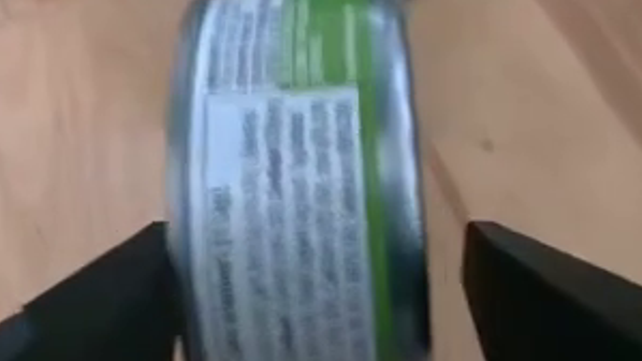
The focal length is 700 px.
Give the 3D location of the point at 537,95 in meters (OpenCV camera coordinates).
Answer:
(0.056, -0.022, 0.185)

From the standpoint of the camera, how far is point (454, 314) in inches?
6.42

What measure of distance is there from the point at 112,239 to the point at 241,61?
10.2 centimetres

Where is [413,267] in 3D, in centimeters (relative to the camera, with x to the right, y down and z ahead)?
(1.2, 1.1, 9.1)

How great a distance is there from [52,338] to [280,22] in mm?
55

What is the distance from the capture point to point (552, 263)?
0.304ft

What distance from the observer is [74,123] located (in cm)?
20.3

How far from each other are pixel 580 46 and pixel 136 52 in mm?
128

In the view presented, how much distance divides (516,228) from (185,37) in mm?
100

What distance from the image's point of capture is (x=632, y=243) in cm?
16.5

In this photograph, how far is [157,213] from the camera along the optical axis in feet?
0.608

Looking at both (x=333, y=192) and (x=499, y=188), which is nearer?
(x=333, y=192)

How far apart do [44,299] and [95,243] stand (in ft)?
0.365

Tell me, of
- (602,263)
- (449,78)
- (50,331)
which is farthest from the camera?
(449,78)

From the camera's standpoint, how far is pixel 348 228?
0.296 ft

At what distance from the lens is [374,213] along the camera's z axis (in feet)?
0.296

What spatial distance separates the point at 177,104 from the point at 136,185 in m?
0.099

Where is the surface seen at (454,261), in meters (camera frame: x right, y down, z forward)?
(0.031, 0.019, 0.169)

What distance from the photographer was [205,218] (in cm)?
9.1

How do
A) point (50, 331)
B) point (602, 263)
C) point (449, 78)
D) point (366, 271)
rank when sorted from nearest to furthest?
point (50, 331), point (366, 271), point (602, 263), point (449, 78)

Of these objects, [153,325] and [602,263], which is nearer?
[153,325]

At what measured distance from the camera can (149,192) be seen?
0.618 feet

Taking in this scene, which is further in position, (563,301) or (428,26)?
(428,26)
